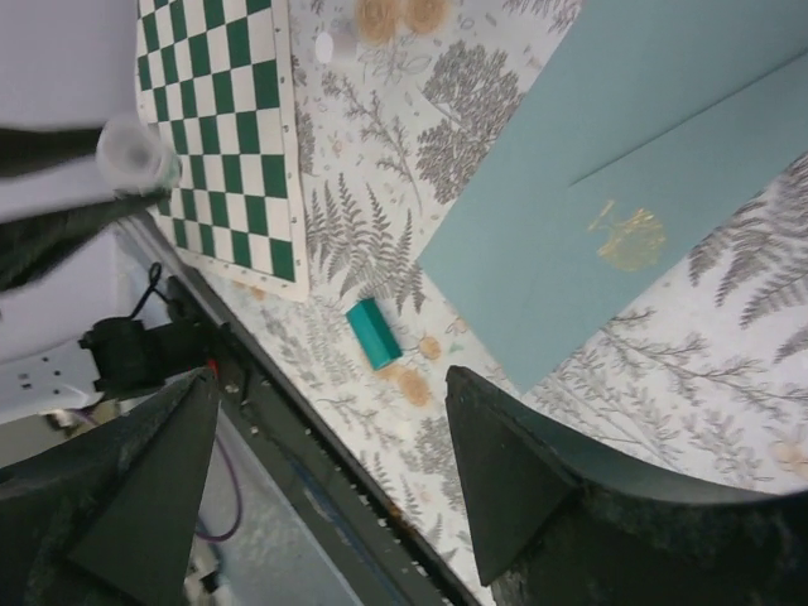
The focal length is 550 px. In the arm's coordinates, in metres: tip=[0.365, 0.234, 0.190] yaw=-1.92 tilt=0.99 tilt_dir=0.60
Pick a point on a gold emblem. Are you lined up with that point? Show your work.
Gold emblem: pixel (631, 249)
Spot straight below the gripper: (635, 258)
Offset right in the picture ≈ -0.002 m
Offset up in the picture ≈ 0.003 m
Picture right, in the arm's axes = (cos(yaw), sin(yaw)) = (cos(-1.92), sin(-1.92)) = (-0.342, -0.940)
Picture up, in the arm's axes = (-sin(yaw), cos(yaw)) = (0.940, -0.342)
Move = offset right × picture right + offset up × picture up = -0.002 × (-0.342, -0.940) + 0.003 × (0.940, -0.342) = (0.004, 0.001) m
Goal = tip + move = (0.365, 0.234) + (0.004, 0.001) = (0.369, 0.235) m
Length of the move = √(0.004² + 0.001²) = 0.004 m
Lined up (within 0.02 m)? 0.004 < 0.02, so yes
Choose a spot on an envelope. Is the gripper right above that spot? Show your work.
Envelope: pixel (688, 94)
Spot straight below the gripper: (635, 258)
Offset right in the picture ≈ 0.008 m
Offset up in the picture ≈ 0.072 m
Picture right, in the arm's axes = (cos(yaw), sin(yaw)) = (cos(-1.92), sin(-1.92)) = (-0.342, -0.940)
Picture up, in the arm's axes = (-sin(yaw), cos(yaw)) = (0.940, -0.342)
Move = offset right × picture right + offset up × picture up = 0.008 × (-0.342, -0.940) + 0.072 × (0.940, -0.342) = (0.065, -0.032) m
Goal = tip + move = (0.365, 0.234) + (0.065, -0.032) = (0.430, 0.202) m
Length of the move = √(0.065² + (-0.032)²) = 0.072 m
Lined up (within 0.02 m)? 0.072 ≥ 0.02, so no
